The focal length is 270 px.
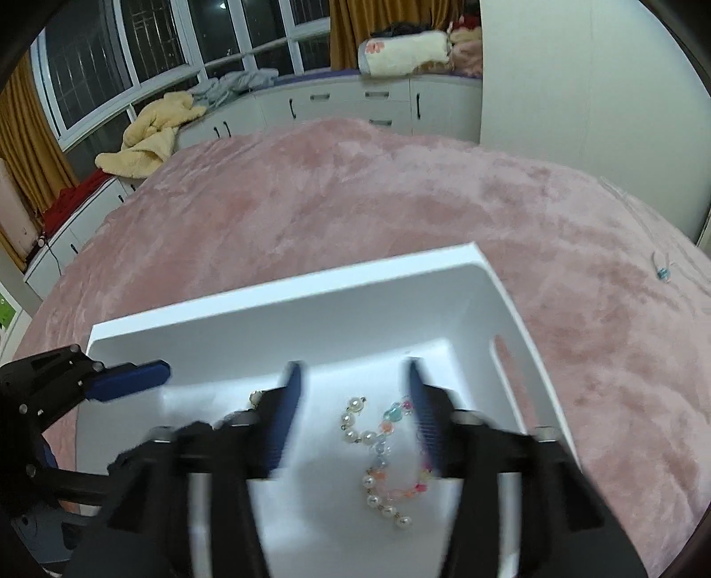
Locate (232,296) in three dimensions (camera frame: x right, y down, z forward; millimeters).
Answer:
(-70, 1, 145)

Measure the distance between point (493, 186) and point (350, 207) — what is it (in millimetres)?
219

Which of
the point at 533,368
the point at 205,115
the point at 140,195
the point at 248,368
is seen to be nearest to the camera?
the point at 533,368

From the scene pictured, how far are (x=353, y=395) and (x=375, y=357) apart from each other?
0.118ft

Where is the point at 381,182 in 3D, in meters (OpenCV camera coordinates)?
(0.036, -0.158, 0.360)

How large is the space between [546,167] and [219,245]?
21.88 inches

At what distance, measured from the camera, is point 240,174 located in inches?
13.94

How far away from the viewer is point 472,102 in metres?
0.927

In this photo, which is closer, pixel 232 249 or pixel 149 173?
pixel 232 249

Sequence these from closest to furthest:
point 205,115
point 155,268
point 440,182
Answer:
1. point 155,268
2. point 440,182
3. point 205,115

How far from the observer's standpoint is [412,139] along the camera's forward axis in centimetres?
46.3

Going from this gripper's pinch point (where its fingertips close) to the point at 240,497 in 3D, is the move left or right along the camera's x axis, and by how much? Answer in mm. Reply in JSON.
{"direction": "left", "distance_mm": 28}

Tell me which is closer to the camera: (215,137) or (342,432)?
(342,432)

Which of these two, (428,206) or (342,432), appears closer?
(342,432)

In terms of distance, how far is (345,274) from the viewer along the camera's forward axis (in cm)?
15.0

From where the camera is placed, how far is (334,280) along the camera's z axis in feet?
0.488

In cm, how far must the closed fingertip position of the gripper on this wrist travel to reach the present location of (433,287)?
7.2

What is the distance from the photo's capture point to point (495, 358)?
15.5cm

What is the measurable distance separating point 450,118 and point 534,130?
0.496 meters

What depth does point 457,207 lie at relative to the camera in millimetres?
313

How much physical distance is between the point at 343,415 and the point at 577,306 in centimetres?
25.2

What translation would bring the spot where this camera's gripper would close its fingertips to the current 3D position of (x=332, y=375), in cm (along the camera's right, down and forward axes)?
(-2.0, 2.9, 8.8)

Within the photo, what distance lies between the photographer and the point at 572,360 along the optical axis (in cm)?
18.6

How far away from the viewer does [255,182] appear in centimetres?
34.0

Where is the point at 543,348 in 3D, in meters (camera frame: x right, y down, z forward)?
(0.171, 0.048, 0.201)

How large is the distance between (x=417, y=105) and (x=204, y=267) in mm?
1297

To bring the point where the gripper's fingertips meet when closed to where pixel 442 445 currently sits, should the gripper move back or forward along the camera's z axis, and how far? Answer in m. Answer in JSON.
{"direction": "back", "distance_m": 0.062}
